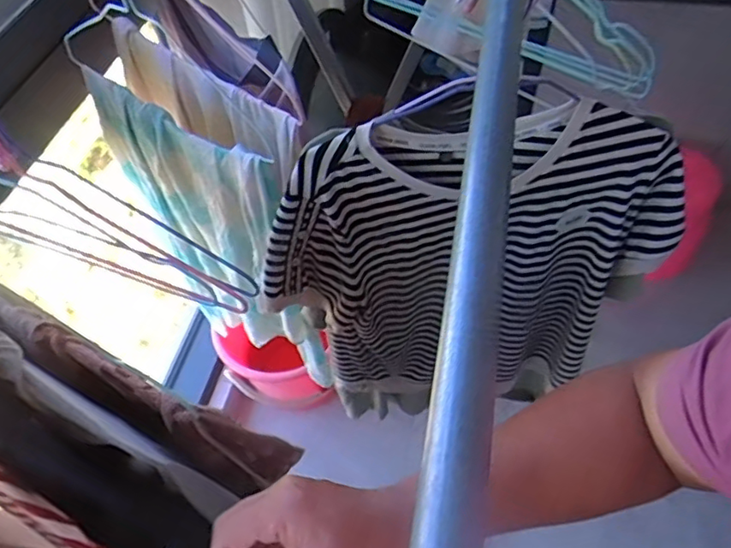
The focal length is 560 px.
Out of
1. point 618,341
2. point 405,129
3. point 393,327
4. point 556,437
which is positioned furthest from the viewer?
point 618,341

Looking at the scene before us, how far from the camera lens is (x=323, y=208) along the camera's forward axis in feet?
2.016

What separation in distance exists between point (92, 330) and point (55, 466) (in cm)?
88.6

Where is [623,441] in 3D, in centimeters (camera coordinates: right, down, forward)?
(18.6, 12.0, 40.6)

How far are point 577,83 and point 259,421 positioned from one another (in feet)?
3.563

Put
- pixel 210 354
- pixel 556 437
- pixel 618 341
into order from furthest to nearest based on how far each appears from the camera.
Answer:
1. pixel 618 341
2. pixel 210 354
3. pixel 556 437

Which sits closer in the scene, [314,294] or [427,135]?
[427,135]

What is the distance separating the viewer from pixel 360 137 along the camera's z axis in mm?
545

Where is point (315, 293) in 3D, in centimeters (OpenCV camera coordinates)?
(-6.6, 2.5, 74.2)

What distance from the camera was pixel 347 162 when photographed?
566 mm

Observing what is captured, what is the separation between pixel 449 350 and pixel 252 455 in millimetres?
427

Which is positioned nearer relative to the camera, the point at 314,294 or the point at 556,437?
the point at 556,437

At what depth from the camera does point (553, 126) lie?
56.0 centimetres

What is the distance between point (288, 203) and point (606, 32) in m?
0.442

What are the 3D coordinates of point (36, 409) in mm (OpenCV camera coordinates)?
(-245, 101, 419)

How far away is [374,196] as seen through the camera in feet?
1.983

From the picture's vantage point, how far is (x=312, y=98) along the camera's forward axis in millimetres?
1313

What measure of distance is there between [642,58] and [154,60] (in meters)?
0.674

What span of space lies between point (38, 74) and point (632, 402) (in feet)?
2.947

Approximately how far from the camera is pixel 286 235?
0.640 meters

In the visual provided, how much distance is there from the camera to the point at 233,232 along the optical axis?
860 millimetres

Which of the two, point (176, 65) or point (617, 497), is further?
point (176, 65)

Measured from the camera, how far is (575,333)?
0.788m
